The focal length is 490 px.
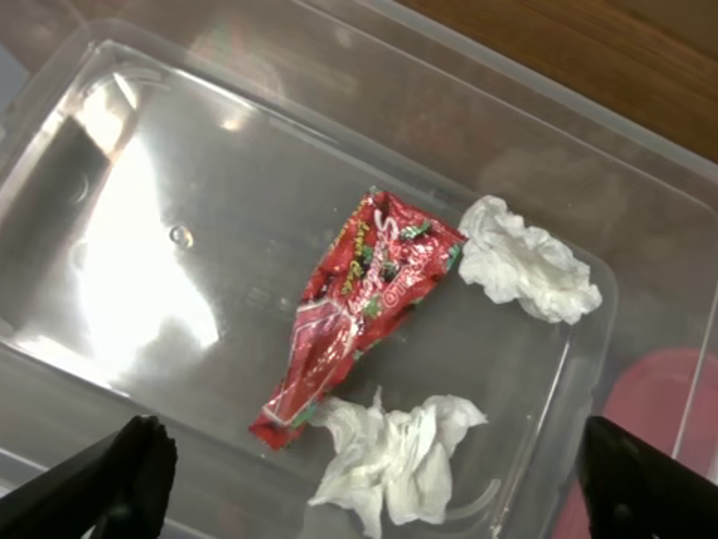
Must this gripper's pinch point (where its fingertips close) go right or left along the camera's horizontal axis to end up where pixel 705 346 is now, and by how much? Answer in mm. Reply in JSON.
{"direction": "right", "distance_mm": 123}

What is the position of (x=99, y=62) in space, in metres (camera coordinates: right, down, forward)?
(-0.135, -0.108, 0.257)

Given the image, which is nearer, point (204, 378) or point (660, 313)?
point (660, 313)

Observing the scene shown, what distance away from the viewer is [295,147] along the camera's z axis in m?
0.26

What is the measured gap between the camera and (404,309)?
0.23 metres

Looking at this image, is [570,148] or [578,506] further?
[578,506]

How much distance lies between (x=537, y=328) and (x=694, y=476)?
0.19 meters

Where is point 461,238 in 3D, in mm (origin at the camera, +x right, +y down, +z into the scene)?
(52, -15, 243)

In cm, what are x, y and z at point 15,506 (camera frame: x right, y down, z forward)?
(-4.3, 3.0, 6.2)

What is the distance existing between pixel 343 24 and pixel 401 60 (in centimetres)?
2.6

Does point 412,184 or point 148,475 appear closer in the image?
point 148,475

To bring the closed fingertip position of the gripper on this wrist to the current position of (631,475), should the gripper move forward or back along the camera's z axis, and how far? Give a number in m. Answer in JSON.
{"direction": "back", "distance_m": 0.021}

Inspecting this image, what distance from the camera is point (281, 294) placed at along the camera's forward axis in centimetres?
24.5

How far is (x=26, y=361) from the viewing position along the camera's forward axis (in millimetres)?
228

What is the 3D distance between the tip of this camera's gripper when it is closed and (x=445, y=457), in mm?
127

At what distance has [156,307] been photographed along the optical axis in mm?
238

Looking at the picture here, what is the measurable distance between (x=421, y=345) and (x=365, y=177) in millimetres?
93

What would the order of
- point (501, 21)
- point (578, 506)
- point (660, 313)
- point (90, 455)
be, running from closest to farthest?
point (90, 455), point (660, 313), point (578, 506), point (501, 21)

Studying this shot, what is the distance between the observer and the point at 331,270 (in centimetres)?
23.6

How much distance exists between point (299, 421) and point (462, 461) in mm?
85

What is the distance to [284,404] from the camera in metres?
0.22

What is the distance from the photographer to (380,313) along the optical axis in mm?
232

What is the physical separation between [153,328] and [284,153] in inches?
4.33

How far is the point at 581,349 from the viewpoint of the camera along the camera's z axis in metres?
0.25

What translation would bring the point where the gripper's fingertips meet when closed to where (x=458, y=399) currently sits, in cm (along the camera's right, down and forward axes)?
(4.4, 2.7, 13.0)

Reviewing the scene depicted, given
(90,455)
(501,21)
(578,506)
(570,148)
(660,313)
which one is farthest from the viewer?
(501,21)

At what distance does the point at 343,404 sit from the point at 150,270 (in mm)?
115
